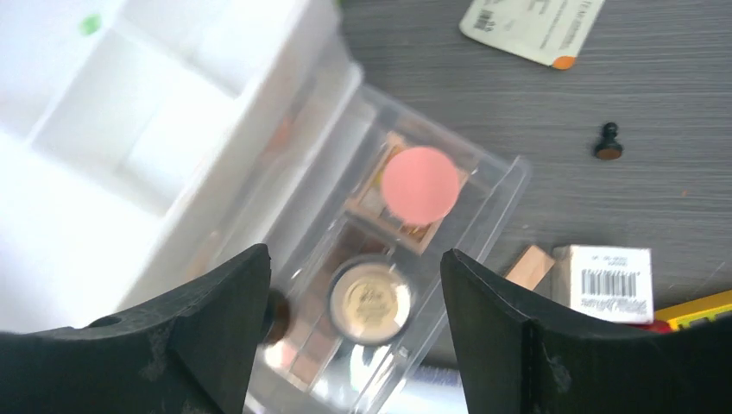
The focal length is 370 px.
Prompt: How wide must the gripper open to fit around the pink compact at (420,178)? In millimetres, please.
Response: 55 millimetres.

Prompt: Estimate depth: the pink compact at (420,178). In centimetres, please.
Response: 26.1 centimetres.

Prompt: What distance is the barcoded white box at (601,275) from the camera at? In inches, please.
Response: 11.1 inches.

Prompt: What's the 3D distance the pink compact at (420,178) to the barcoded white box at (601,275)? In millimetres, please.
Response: 161 millimetres.

